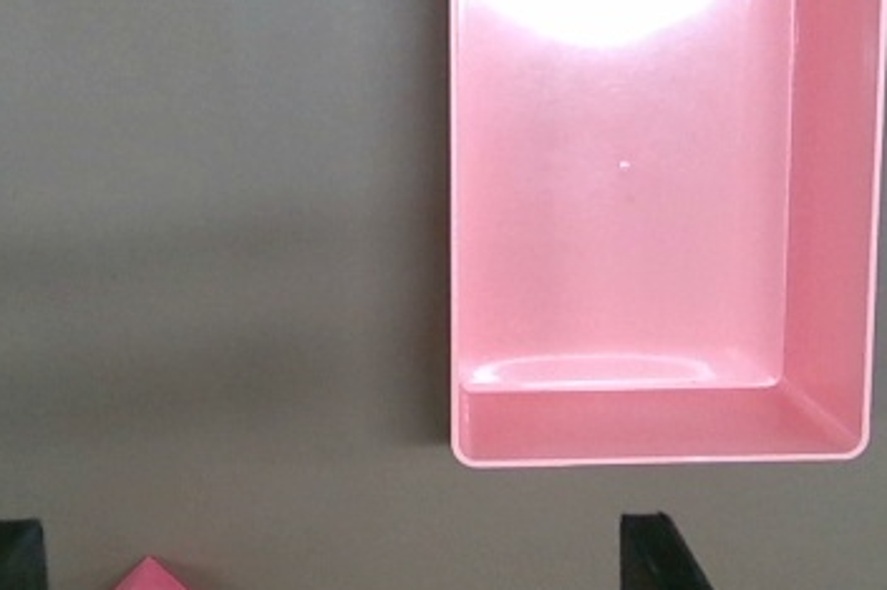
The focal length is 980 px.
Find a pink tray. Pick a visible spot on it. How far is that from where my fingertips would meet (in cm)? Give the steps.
Where the fingertips would meet: pixel (335, 530), depth ≈ 16.4 cm
Pink tray: pixel (671, 56), depth ≈ 63.3 cm
Forward = object depth - fingertip depth = 63.3 - 16.4 = 46.9 cm
Right of the fingertips ≈ 18.8 cm
Down from the fingertips ≈ -13.7 cm
Distance = √(forward² + right² + down²) = √(46.9² + 18.8² + (-13.7)²) = 52.4 cm
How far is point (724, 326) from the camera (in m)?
0.655
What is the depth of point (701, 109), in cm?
63.7
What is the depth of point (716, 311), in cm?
65.3
